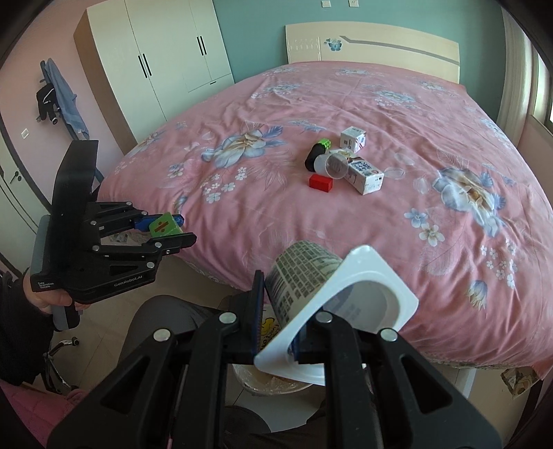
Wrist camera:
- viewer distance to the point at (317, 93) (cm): 84
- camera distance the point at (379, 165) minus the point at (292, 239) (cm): 8
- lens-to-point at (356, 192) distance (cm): 36
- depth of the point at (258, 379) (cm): 40
